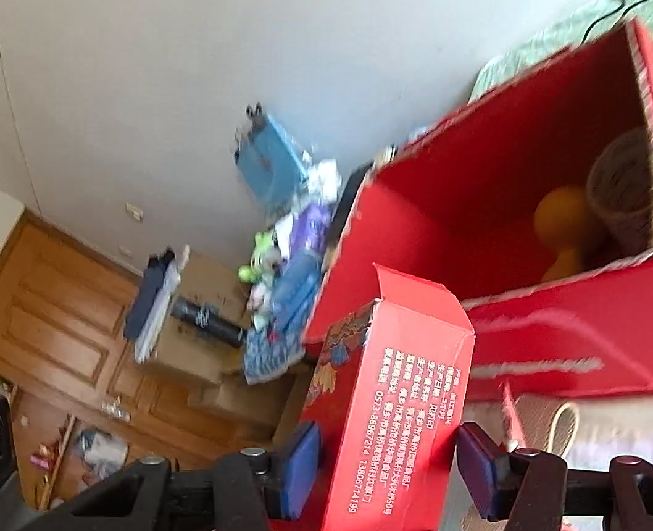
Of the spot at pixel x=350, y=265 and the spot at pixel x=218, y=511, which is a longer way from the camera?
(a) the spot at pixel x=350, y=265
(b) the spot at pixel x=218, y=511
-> a
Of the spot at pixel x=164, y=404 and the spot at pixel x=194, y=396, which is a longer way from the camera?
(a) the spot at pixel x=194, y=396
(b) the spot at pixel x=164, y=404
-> b
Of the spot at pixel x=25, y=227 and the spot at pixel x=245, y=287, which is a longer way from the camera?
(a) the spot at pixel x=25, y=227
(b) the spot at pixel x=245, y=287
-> a
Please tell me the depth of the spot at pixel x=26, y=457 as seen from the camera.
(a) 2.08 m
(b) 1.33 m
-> a
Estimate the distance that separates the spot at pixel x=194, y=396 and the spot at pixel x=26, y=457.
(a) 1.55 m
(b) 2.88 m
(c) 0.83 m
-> a
